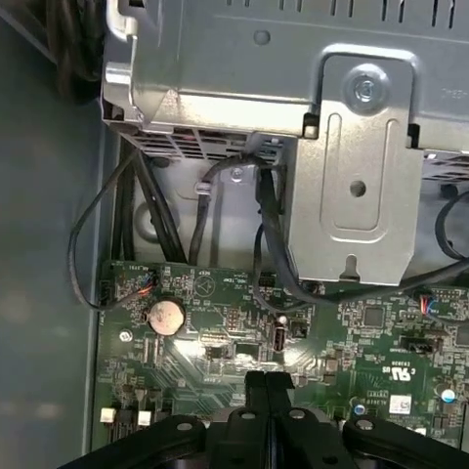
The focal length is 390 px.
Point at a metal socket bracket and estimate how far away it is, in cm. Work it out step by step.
Position in the image: (354, 190)
Edges: (348, 276), (362, 56)
Size in the image = √((362 - 348)² + (276 - 56)²) = 220 px
True size ≈ 8.2 cm
Depth = focal length · true size / size in the image = 390 · 8.2 / 220 = 14.5 cm
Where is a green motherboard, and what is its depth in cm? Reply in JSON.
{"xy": [373, 357], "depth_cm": 23.7}
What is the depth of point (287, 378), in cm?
14.1
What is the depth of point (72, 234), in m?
0.186
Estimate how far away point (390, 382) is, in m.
0.238
